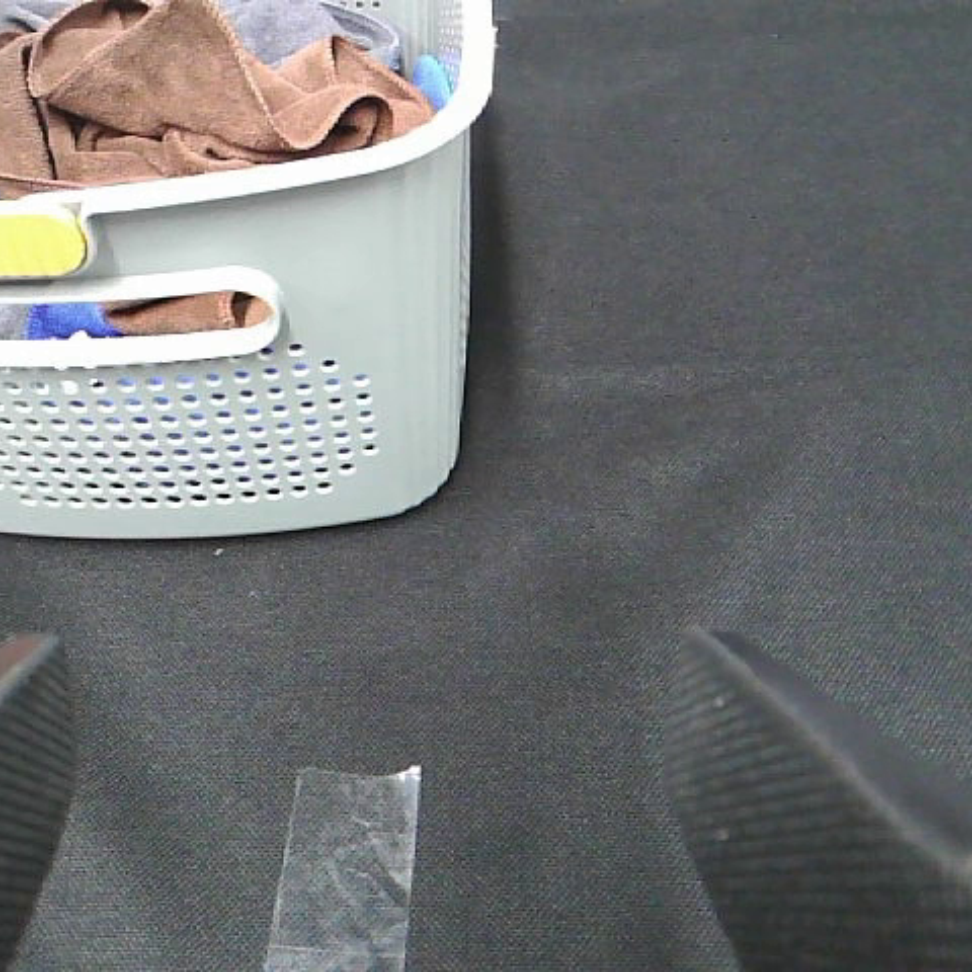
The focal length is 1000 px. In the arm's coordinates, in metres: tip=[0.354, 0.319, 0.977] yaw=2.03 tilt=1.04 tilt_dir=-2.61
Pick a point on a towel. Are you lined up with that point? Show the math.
Towel: at (163, 92)
Where the gripper would land if it went straight down: below the picture
Gap right in the picture: about -0.108 m
Gap up in the picture: about 0.358 m
Picture right, in the arm's axes = (cos(yaw), sin(yaw)) = (cos(2.03), sin(2.03)) = (-0.443, 0.896)
Picture up, in the arm's axes = (-sin(yaw), cos(yaw)) = (-0.896, -0.443)
Move = gap right * picture right + gap up * picture up = -0.108 * (-0.443, 0.896) + 0.358 * (-0.896, -0.443) = (-0.273, -0.255) m
Target = tip + move = (0.354, 0.319) + (-0.273, -0.255) = (0.081, 0.064) m
Length of the move = sqrt((-0.273)^2 + (-0.255)^2) = 0.374 m
Lined up (within 0.02 m)? 0.374 >= 0.02, so no
